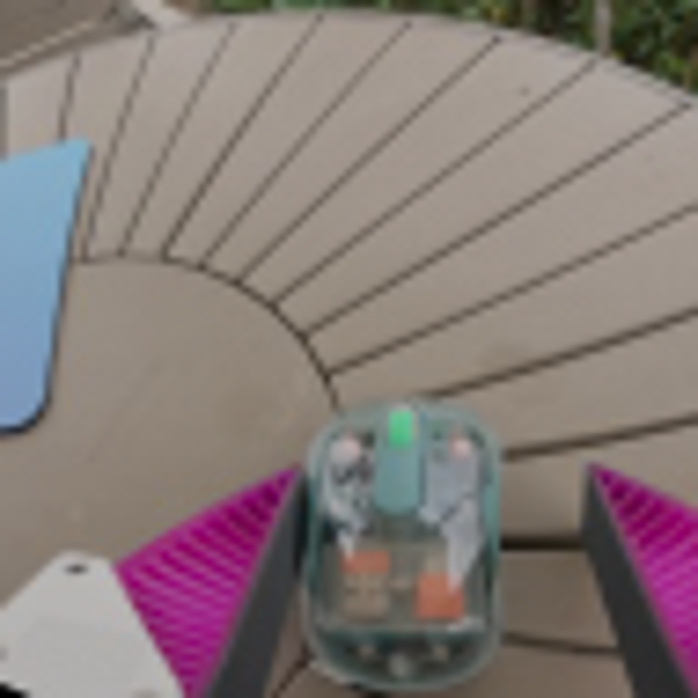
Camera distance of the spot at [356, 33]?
Approximately 43.0 cm.
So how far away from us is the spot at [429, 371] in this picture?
Approximately 24.4 cm.
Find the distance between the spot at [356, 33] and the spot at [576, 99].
Approximately 17.7 cm.
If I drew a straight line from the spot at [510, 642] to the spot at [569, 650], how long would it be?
Approximately 1.8 cm.
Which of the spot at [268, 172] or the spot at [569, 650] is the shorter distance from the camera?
The spot at [569, 650].
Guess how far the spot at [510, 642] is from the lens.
Approximately 18.0 cm.
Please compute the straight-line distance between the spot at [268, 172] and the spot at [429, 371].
Approximately 15.5 cm.
